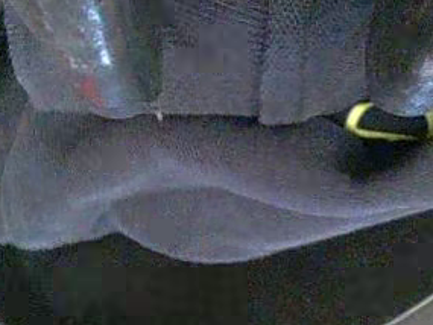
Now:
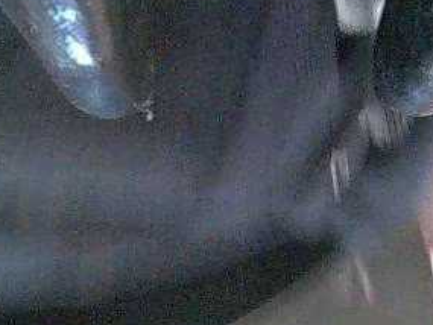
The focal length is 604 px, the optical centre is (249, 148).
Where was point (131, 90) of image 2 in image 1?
on the gripper
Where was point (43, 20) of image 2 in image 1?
on the gripper
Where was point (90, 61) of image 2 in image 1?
on the gripper
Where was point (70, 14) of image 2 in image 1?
on the gripper
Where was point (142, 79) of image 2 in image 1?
on the gripper
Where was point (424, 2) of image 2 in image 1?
on the gripper
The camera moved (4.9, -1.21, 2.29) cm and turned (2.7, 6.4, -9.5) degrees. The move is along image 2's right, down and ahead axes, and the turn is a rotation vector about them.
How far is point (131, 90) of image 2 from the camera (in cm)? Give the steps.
In image 1: it moves with the camera, so can't triangulate
Depth by eye ≈ 8.8 cm
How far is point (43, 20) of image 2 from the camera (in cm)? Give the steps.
In image 1: it moves with the camera, so can't triangulate
Depth by eye ≈ 6.9 cm
